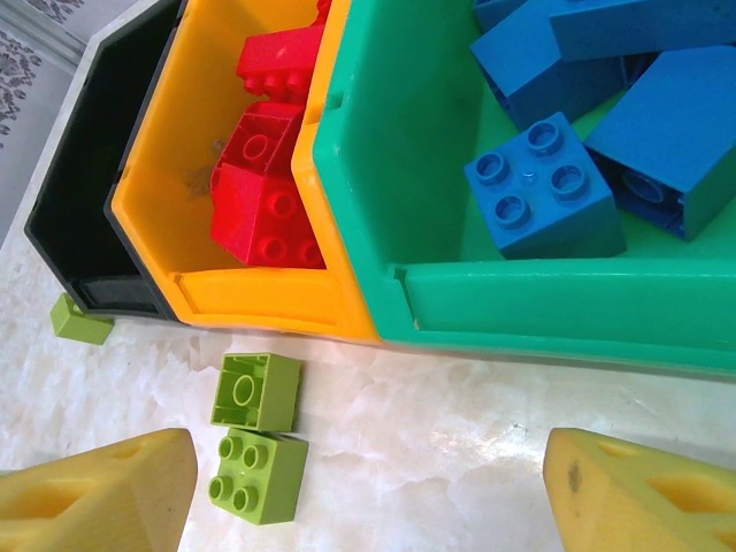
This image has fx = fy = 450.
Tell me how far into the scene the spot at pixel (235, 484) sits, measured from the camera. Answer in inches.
Its depth is about 7.3 inches.
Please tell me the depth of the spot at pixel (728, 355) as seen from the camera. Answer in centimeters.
Looks like 9.5 centimeters.
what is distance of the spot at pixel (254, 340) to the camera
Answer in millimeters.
Somewhere near 236 millimeters.
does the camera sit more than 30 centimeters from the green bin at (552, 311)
no
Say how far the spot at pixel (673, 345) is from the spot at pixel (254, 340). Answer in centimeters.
Around 18.6 centimeters, point to point.
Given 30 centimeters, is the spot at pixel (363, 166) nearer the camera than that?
yes
